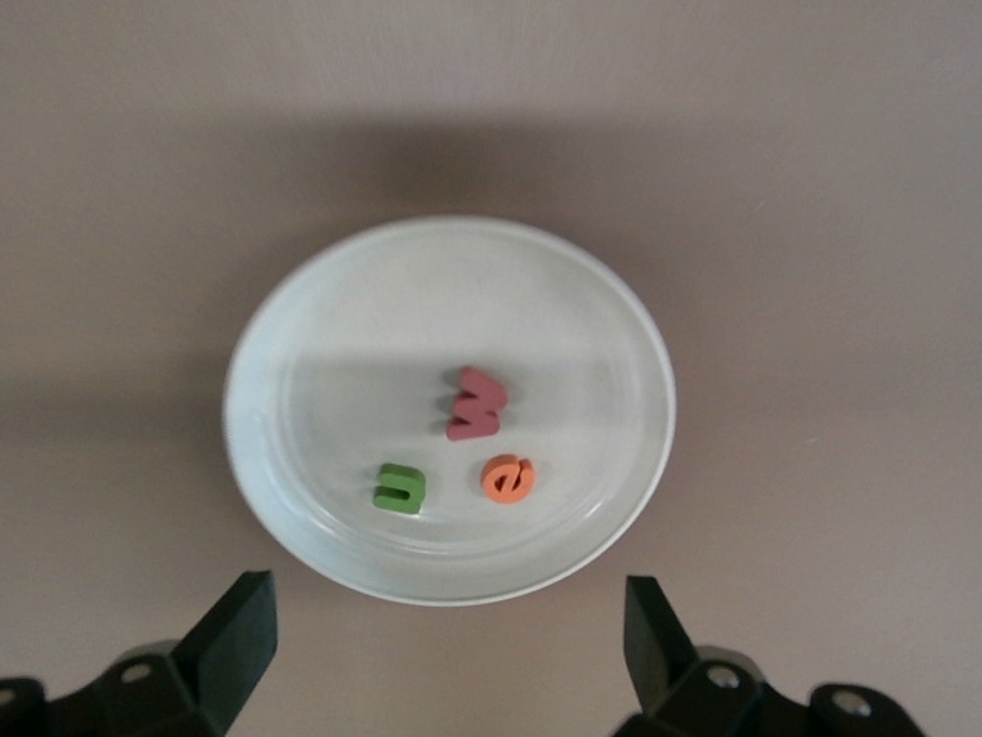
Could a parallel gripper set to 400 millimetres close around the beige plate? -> Yes
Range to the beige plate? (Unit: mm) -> 256 millimetres
